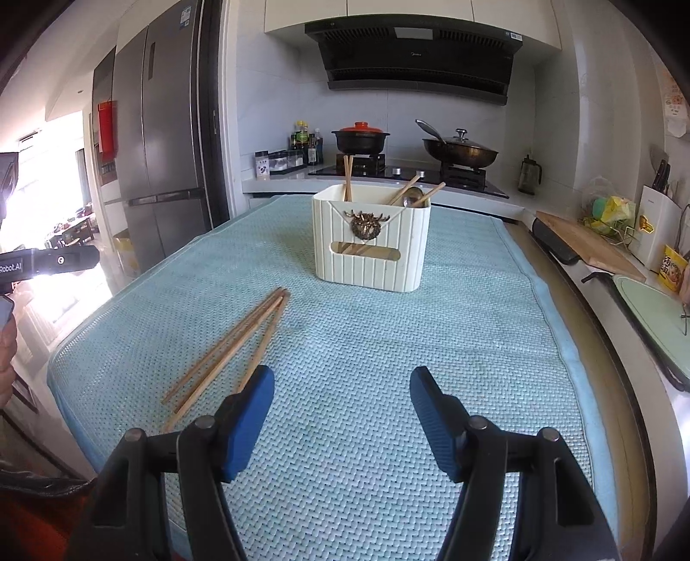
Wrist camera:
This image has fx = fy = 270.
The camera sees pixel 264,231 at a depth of 59.5 cm.
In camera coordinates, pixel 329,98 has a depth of 111.5 cm.
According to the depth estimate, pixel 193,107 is 72.2 cm from the camera.
